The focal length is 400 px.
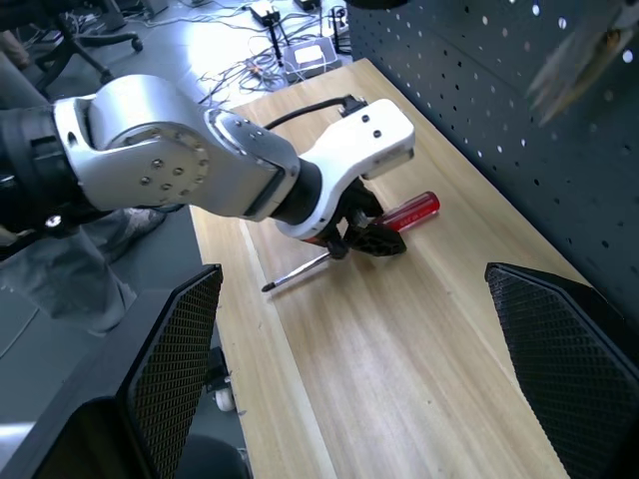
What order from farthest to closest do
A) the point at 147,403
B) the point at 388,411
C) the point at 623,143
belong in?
1. the point at 388,411
2. the point at 623,143
3. the point at 147,403

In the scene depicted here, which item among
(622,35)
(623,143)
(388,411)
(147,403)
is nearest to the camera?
(147,403)

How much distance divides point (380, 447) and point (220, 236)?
25.0 centimetres

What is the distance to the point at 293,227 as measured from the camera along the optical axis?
0.295m

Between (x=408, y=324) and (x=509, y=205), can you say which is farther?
(x=509, y=205)

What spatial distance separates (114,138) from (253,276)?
0.204 metres

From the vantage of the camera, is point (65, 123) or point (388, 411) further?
point (388, 411)

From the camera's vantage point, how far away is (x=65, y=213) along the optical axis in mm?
211

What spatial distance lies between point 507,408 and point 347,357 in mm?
116

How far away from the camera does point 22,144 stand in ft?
0.623

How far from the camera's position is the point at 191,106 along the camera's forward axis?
217 millimetres

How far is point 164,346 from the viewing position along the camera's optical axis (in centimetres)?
6.9

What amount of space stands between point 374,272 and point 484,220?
112 mm

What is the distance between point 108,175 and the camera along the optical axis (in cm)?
20.1

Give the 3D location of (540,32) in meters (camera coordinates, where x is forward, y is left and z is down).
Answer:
(0.256, -0.148, -0.136)

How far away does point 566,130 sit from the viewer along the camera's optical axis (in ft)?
0.882

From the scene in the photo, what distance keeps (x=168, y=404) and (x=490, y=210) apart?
13.86 inches

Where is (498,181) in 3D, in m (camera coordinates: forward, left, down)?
(0.371, -0.174, -0.055)

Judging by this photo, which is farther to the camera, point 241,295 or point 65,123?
point 241,295

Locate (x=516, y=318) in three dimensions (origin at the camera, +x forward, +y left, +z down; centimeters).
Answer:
(9.0, -4.6, 1.8)

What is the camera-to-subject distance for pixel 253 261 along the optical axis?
38.3 cm

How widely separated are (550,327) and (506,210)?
0.312 metres

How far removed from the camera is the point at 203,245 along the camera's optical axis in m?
0.409
